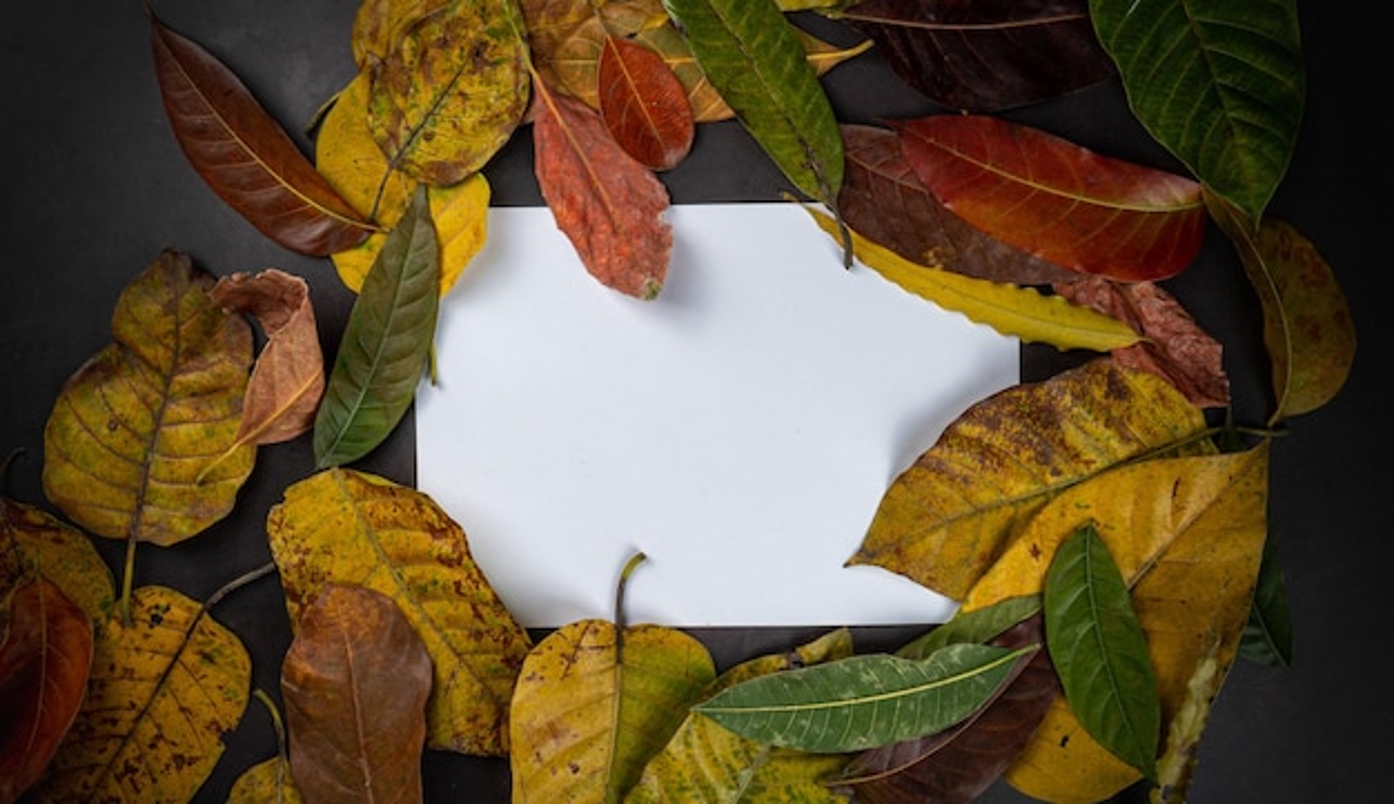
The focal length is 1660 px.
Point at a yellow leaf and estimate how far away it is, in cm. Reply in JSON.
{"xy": [992, 299], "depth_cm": 79.8}
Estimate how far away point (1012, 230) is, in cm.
78.9
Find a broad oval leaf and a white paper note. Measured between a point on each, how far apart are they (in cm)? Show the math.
Broad oval leaf: at (1016, 466), depth ≈ 79.2 cm
White paper note: at (689, 422), depth ≈ 82.1 cm
Offset across the image ≈ 15.8 cm
Depth offset = 82.1 - 79.2 = 2.9 cm
Distance = √(offset across the image² + depth offset²) = √(15.8² + 2.9²) = 16.1 cm
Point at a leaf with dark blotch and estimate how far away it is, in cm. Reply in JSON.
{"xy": [1058, 197], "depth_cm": 78.9}
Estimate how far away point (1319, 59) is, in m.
0.805
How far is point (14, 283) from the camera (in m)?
0.812
